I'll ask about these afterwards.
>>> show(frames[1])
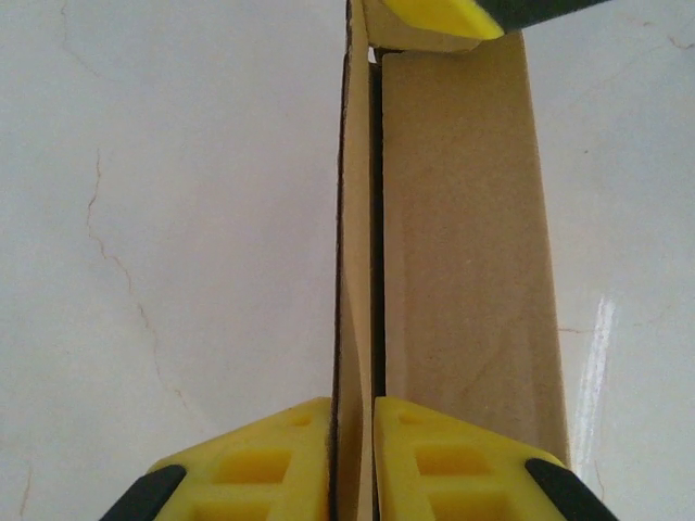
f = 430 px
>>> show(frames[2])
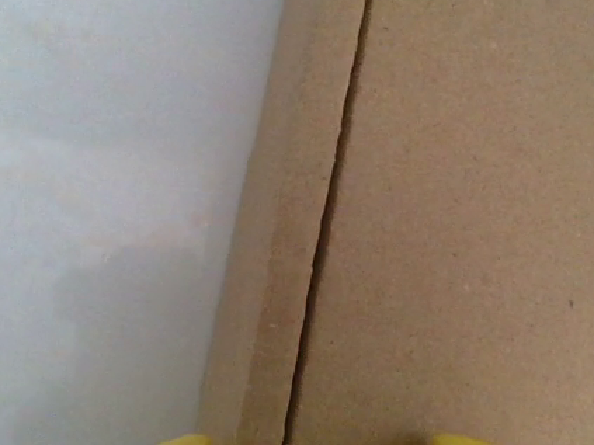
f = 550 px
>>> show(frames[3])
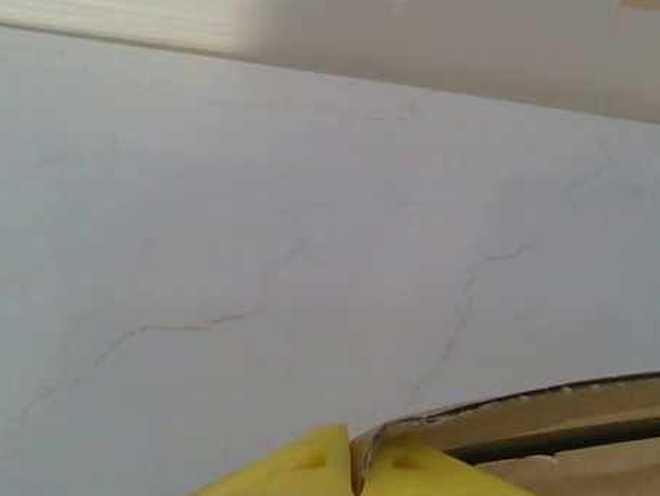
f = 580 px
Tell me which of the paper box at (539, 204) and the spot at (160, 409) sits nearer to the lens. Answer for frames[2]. the paper box at (539, 204)
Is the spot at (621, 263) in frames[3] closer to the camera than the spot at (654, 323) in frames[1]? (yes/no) no
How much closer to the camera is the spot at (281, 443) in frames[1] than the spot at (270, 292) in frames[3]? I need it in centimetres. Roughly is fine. 28 cm
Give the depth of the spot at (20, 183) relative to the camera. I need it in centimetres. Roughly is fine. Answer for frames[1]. 33 cm
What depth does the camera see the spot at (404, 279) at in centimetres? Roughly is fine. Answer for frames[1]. 13 cm
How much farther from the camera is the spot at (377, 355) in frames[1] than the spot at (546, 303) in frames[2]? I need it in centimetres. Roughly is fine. 2 cm
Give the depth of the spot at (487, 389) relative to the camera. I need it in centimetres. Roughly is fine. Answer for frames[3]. 34 cm
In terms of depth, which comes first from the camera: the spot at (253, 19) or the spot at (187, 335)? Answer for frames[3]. the spot at (187, 335)
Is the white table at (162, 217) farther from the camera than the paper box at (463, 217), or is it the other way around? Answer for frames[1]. the white table
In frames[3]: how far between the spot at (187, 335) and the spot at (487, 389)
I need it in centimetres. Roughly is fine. 18 cm
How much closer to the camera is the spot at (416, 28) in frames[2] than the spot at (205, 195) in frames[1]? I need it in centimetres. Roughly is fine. 22 cm
